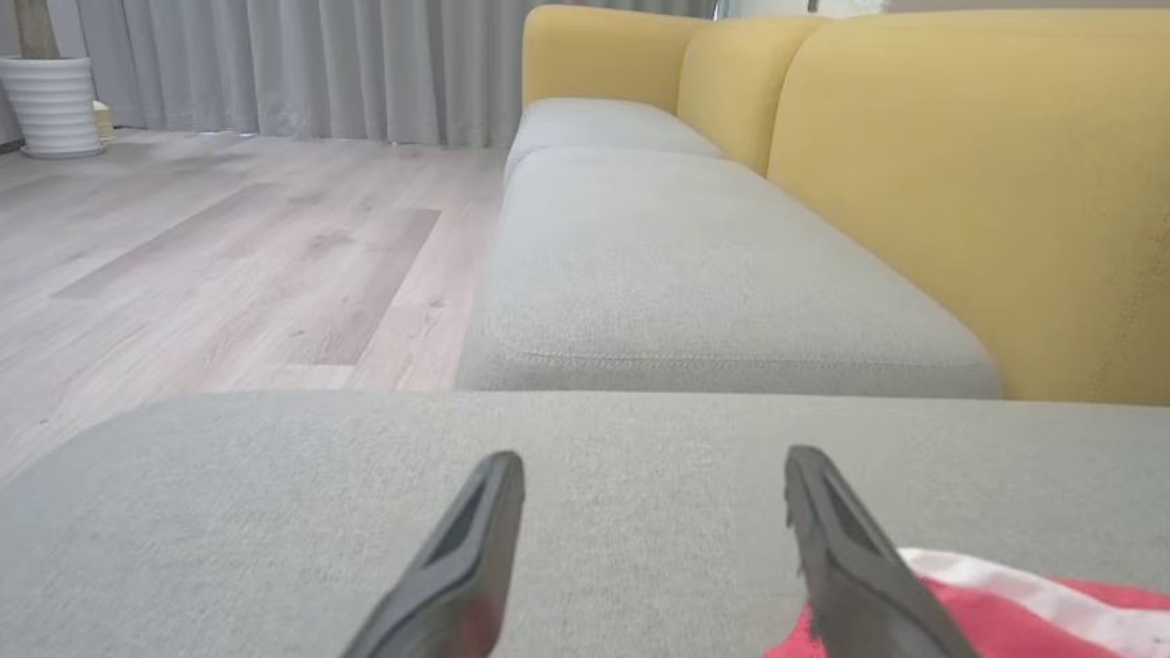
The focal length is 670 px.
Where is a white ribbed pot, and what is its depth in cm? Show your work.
Position in the image: (46, 86)
Endpoints: (13, 111), (93, 98)
Apparent size = √((93 - 13)² + (111 - 98)²) = 81 px
Actual size ≈ 30.0 cm
Depth = focal length · actual size / apparent size = 670 · 30.0 / 81 = 248.1 cm
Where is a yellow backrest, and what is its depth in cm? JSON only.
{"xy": [1129, 174], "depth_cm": 60.0}
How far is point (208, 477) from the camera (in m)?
0.348
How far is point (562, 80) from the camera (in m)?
2.650
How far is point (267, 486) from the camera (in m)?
0.342
